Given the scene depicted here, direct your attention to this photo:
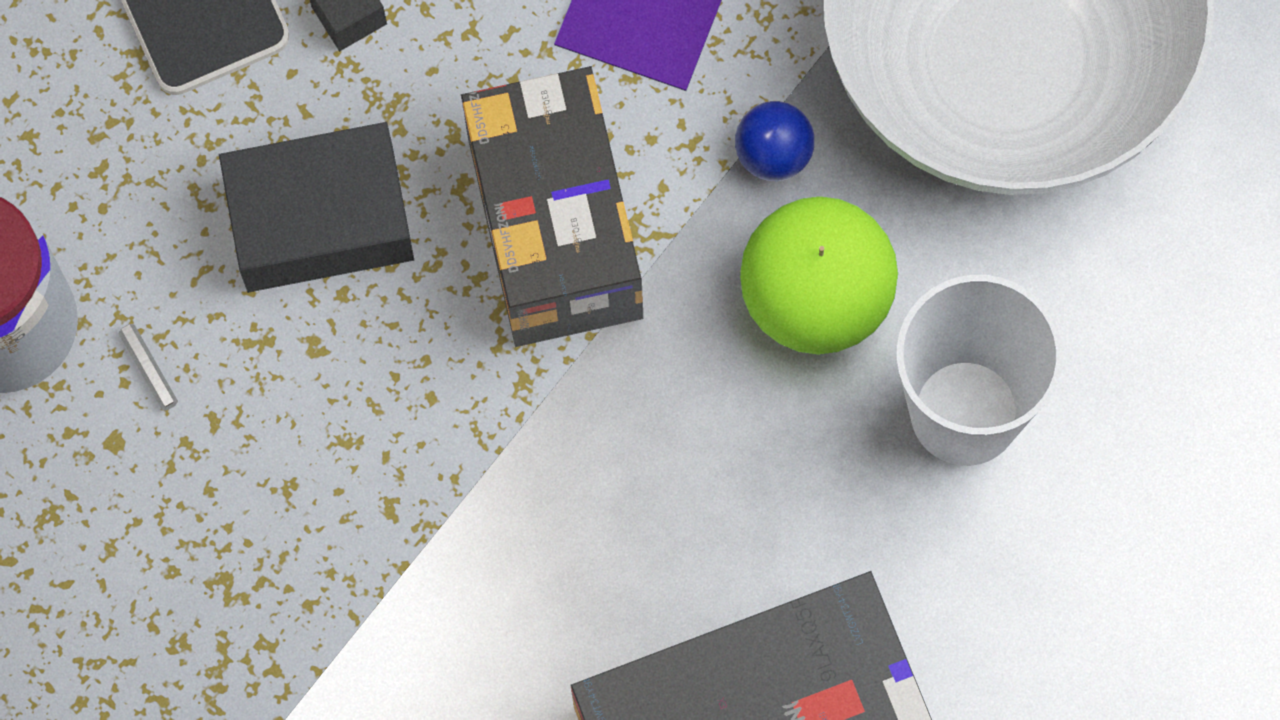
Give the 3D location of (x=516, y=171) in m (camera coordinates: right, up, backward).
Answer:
(-0.061, 0.093, -2.043)

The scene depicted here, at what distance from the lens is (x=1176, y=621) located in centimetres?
205.3

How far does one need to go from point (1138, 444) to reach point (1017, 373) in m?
0.074

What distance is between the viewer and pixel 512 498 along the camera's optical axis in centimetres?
207.5

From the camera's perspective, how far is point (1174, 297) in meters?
2.098

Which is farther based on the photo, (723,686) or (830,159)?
(830,159)

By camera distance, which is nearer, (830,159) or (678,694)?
(678,694)

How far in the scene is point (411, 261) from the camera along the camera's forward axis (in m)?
2.106

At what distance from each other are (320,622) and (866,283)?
0.317 m

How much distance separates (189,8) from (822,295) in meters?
0.369

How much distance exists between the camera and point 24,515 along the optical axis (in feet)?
6.803

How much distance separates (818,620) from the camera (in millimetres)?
1993

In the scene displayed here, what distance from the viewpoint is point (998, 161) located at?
2103mm

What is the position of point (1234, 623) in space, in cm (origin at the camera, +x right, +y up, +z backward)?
(29.3, -13.0, -205.3)

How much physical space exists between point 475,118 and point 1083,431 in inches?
13.45

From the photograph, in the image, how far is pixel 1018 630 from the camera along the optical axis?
6.736 feet
